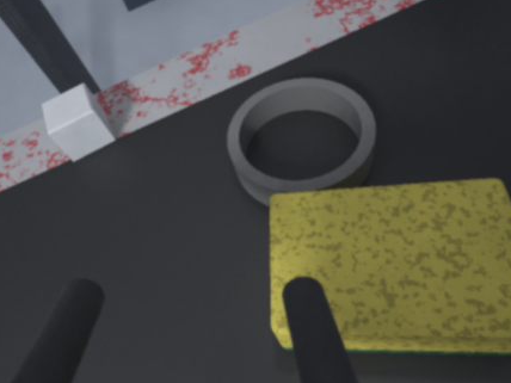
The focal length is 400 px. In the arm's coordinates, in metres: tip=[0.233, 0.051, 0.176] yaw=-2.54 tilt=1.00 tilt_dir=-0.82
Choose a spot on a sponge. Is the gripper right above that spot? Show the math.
Sponge: at (414, 267)
Where the gripper would land if lowered vertically: (250, 354)
Error right in the picture ≈ 0.080 m
Error up in the picture ≈ 0.024 m
Picture right, in the arm's axes = (cos(yaw), sin(yaw)) = (cos(-2.54), sin(-2.54)) = (-0.824, -0.566)
Picture up, in the arm's axes = (-sin(yaw), cos(yaw)) = (0.566, -0.824)
Move = error right × picture right + error up × picture up = 0.080 × (-0.824, -0.566) + 0.024 × (0.566, -0.824) = (-0.052, -0.065) m
New position = tip + move = (0.233, 0.051) + (-0.052, -0.065) = (0.181, -0.014) m
Length of the move = √((-0.052)² + (-0.065)²) = 0.083 m
Lined up (within 0.02 m)? 0.083 ≥ 0.02, so no
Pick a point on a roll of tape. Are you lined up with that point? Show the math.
Roll of tape: at (297, 100)
Where the gripper would land if lowered vertically: (250, 354)
Error right in the picture ≈ 0.044 m
Error up in the picture ≈ 0.161 m
Picture right, in the arm's axes = (cos(yaw), sin(yaw)) = (cos(-2.54), sin(-2.54)) = (-0.824, -0.566)
Picture up, in the arm's axes = (-sin(yaw), cos(yaw)) = (0.566, -0.824)
Move = error right × picture right + error up × picture up = 0.044 × (-0.824, -0.566) + 0.161 × (0.566, -0.824) = (0.055, -0.158) m
New position = tip + move = (0.233, 0.051) + (0.055, -0.158) = (0.288, -0.107) m
Length of the move = √(0.055² + (-0.158)²) = 0.167 m
Lined up (within 0.02 m)? 0.167 ≥ 0.02, so no
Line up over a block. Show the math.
Block: at (77, 122)
Where the gripper would land if lowered vertically: (250, 354)
Error right in the picture ≈ -0.115 m
Error up in the picture ≈ 0.156 m
Picture right, in the arm's axes = (cos(yaw), sin(yaw)) = (cos(-2.54), sin(-2.54)) = (-0.824, -0.566)
Picture up, in the arm's axes = (-sin(yaw), cos(yaw)) = (0.566, -0.824)
Move = error right × picture right + error up × picture up = -0.115 × (-0.824, -0.566) + 0.156 × (0.566, -0.824) = (0.183, -0.063) m
New position = tip + move = (0.233, 0.051) + (0.183, -0.063) = (0.416, -0.012) m
Length of the move = √(0.183² + (-0.063)²) = 0.194 m
Already lined up (within 0.02 m)? 0.194 ≥ 0.02, so no
